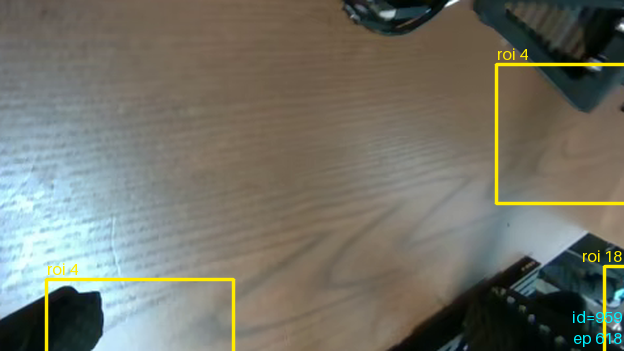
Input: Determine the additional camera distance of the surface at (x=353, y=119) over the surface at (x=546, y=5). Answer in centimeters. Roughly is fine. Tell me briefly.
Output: Approximately 7 cm.
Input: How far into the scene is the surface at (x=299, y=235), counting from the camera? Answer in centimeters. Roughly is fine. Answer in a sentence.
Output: It's about 28 cm away.
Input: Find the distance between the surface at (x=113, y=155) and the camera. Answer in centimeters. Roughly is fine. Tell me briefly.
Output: 18 cm from the camera.
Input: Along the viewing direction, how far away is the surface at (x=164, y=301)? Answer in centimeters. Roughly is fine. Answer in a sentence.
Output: The depth is 23 cm.
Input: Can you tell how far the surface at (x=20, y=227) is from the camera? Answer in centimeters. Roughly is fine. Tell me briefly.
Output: Close to 16 cm.
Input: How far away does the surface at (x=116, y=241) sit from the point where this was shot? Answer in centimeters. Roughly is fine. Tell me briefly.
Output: Looks like 20 cm.
